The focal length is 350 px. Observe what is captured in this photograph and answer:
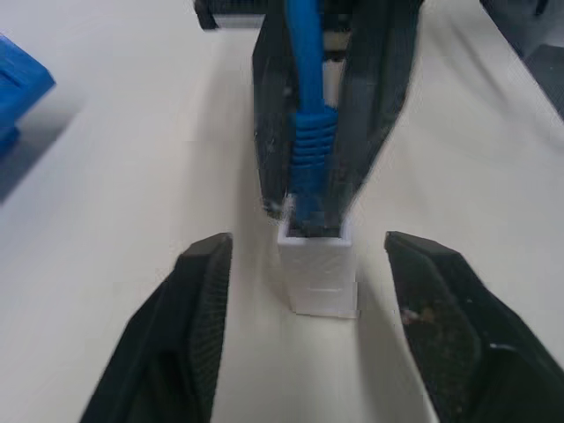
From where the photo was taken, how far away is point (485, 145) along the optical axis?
16.5cm

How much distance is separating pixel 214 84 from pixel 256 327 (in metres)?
0.148

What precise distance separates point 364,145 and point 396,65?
0.070ft

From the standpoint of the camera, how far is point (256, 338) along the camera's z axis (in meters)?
0.110

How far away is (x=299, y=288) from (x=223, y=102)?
0.129 m

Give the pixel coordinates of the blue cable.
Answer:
[310,149]

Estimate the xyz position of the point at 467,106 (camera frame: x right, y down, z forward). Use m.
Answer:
(0.100, -0.058, 0.185)

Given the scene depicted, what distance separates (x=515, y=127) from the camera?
175mm

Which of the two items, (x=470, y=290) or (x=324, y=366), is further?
(x=324, y=366)

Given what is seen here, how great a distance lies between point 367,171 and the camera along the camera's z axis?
7.7cm

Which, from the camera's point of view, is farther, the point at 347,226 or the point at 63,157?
the point at 63,157

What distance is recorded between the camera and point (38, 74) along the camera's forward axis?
0.147 m

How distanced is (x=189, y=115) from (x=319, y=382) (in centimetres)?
14.6

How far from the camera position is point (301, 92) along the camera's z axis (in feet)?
0.253

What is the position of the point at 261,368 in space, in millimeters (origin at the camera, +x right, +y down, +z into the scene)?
(-6, 47, 104)

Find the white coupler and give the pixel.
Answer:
[319, 278]

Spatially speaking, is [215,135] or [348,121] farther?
[215,135]

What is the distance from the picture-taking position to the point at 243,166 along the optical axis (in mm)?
162

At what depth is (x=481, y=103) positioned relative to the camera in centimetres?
18.7
